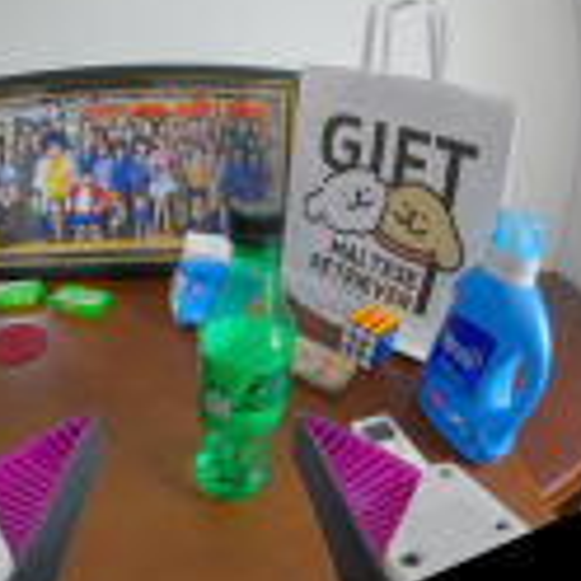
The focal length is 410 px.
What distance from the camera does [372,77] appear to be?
0.460m

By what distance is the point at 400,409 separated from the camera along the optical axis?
45.1cm

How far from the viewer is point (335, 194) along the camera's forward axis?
549mm

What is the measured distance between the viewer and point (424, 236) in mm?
486

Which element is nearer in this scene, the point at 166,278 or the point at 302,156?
the point at 302,156

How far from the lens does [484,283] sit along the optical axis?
0.365m

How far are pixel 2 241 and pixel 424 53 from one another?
925 millimetres

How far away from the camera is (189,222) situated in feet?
2.173

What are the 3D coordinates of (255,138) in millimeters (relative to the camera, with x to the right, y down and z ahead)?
(-52, -256, 658)

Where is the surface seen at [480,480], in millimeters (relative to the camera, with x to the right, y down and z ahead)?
(210, 195, 358)

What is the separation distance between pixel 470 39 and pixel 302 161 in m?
0.637

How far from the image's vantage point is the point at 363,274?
0.555 m

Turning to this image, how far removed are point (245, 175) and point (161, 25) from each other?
0.310 m

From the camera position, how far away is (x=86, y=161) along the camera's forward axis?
1.887 ft

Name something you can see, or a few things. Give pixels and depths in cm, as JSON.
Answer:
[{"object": "blue detergent bottle", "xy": [494, 353], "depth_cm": 35.6}, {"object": "green bottle", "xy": [241, 386], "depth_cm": 25.0}, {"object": "table", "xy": [166, 550], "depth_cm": 26.3}, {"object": "gift bag", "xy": [400, 203], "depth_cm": 49.3}]

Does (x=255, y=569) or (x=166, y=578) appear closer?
(x=166, y=578)

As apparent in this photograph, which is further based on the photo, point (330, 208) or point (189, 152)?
point (189, 152)

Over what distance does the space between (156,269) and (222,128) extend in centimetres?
26.0
